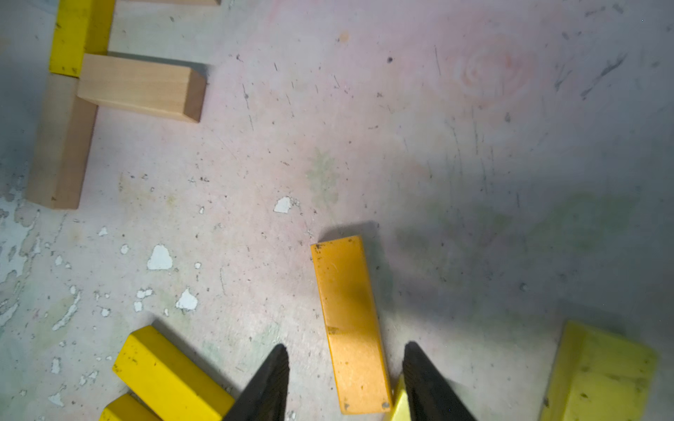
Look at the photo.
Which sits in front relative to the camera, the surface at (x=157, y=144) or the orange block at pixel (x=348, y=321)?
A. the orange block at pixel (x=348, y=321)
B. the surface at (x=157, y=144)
A.
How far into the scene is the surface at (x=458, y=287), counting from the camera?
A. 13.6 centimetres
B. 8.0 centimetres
A.
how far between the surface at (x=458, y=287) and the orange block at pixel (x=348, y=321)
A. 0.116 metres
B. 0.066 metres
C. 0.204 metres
B.
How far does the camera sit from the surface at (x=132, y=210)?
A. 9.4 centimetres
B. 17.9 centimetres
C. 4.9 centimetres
B.
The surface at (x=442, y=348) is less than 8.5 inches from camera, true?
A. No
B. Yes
B.
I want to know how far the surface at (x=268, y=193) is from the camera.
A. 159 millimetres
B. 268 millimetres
A.
